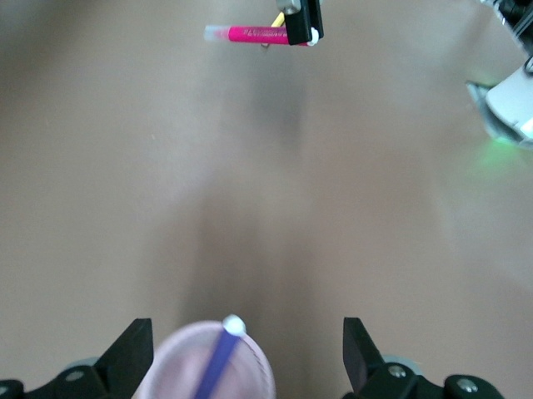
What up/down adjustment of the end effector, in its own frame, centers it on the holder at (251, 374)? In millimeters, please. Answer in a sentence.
For the arm to point straight at the holder at (251, 374), its up/down shift in the tool frame is 83mm down.

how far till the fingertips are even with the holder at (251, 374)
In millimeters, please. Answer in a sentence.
Only counting the approach direction, the holder at (251, 374) is forward of the fingertip plane by 86mm.

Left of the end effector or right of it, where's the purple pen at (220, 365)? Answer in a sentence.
To grasp the purple pen at (220, 365), the jaws have to slide left.

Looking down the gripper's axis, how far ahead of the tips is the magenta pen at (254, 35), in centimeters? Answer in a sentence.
The magenta pen at (254, 35) lies ahead of the gripper tips, along the gripper axis, by 25.6cm.

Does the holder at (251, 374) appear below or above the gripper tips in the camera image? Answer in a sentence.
The holder at (251, 374) appears below the gripper tips in the camera image.

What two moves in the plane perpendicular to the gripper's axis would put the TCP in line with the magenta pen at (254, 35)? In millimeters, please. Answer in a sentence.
The in-plane displacement from the gripper axis to the magenta pen at (254, 35) amounts to 8mm to the left and 249mm up.

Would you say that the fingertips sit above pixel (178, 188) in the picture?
No.

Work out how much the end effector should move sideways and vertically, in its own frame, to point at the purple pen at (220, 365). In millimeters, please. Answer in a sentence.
The sideways and vertical offset from the gripper's axis to the purple pen at (220, 365) is 28mm to the left and 73mm down.

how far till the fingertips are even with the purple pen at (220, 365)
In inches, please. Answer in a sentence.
Counting only the direction the gripper points, the purple pen at (220, 365) is ahead of the jaw tips by 3.2in.

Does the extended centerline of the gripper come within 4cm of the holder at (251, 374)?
No.

